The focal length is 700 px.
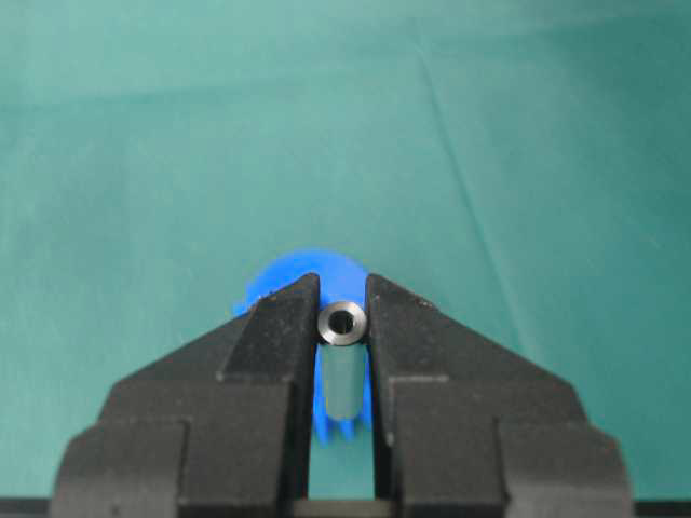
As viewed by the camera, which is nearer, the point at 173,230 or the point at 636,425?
the point at 636,425

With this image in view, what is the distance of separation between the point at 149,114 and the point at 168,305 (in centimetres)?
11.3

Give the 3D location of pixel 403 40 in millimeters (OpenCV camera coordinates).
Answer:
(34, -125, 382)

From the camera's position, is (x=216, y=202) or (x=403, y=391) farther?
(x=216, y=202)

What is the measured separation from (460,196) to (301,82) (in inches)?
4.21

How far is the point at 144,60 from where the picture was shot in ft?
1.236

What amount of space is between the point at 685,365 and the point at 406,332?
21.1 centimetres

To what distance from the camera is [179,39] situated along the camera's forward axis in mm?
385

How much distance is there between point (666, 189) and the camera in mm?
327

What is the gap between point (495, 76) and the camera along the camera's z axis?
0.367m

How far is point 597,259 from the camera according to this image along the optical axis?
30.8 cm

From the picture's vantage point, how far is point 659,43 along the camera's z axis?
378 mm

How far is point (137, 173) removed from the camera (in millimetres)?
337

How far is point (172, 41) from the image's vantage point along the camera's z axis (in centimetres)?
38.4

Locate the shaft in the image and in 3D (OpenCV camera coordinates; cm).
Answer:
[342, 324], at (0.0, 1.2, 14.8)

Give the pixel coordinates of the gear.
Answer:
(293, 271)

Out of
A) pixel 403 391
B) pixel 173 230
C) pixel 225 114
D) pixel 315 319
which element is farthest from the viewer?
pixel 225 114

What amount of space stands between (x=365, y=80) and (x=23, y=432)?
0.232 m

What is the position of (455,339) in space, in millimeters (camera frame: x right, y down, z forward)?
(18, 11, 111)
